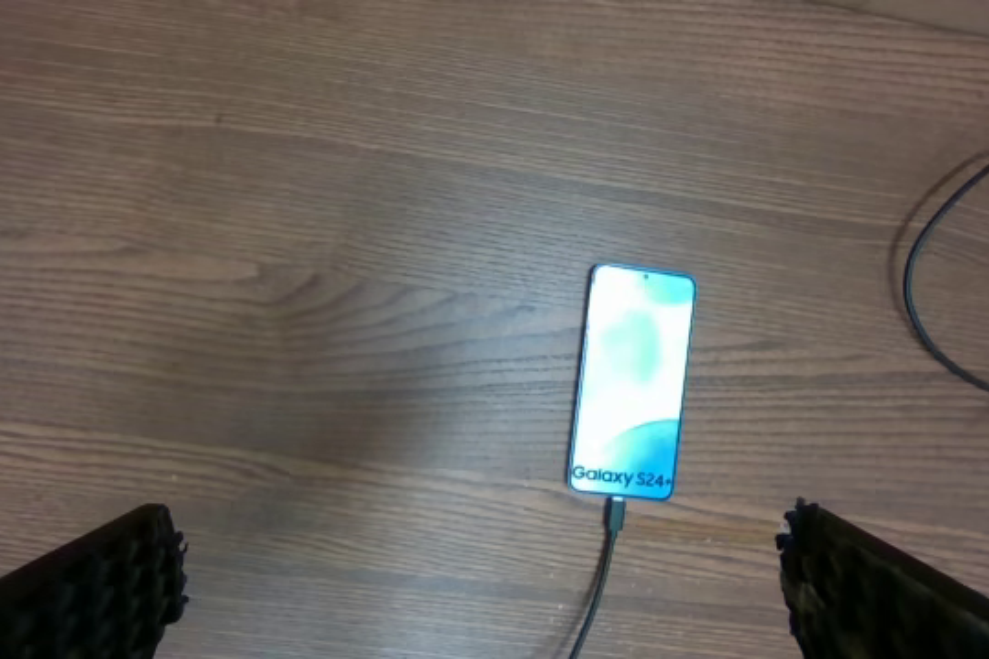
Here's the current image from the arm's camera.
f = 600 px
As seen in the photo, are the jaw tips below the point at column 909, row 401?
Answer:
yes
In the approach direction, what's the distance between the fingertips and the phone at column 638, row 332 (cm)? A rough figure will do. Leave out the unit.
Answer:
30
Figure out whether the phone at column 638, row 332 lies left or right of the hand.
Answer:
right
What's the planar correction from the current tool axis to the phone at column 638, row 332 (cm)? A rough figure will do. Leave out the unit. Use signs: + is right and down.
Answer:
12, 11
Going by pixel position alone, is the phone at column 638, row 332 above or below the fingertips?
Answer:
above
